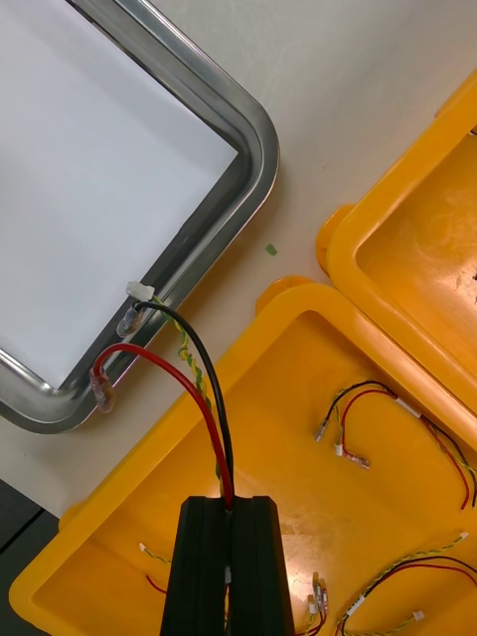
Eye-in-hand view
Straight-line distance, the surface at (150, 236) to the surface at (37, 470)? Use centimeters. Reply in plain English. Looks like 21.4 centimeters.
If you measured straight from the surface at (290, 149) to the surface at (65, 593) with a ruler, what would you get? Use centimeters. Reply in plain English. That's roughly 34.8 centimeters.
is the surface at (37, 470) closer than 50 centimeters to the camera yes
